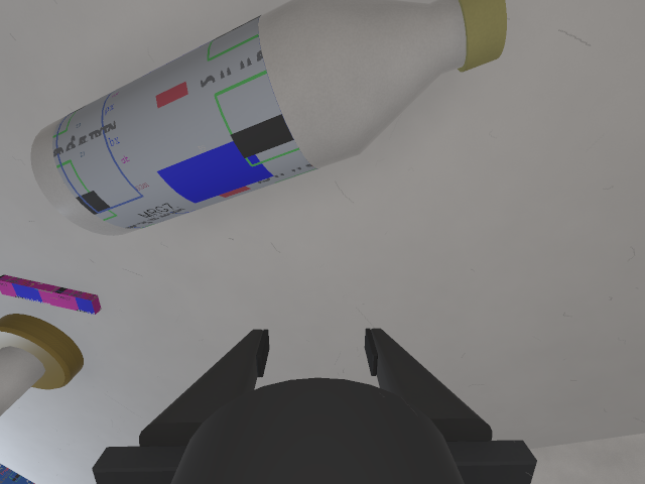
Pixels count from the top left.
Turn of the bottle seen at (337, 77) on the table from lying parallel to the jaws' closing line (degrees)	21
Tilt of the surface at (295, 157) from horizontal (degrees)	39
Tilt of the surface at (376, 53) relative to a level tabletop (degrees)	27
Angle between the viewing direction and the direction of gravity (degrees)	30
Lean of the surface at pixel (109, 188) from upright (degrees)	83
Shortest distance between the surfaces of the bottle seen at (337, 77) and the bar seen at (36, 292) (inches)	5
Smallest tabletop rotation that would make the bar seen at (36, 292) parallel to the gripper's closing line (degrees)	9
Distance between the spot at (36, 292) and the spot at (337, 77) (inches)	13
